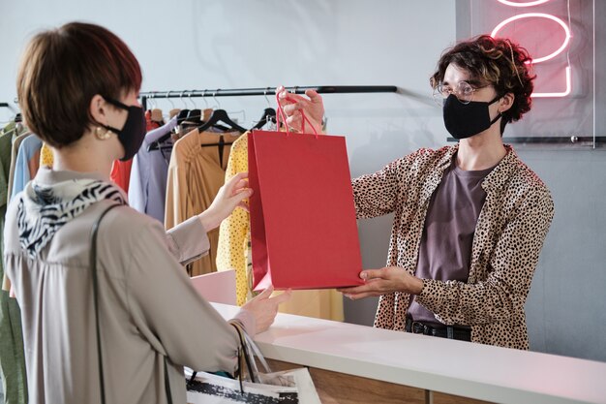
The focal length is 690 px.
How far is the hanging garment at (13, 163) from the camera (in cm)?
343.8
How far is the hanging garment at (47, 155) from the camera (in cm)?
318.6
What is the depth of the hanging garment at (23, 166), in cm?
333.6
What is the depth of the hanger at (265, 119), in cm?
326.3
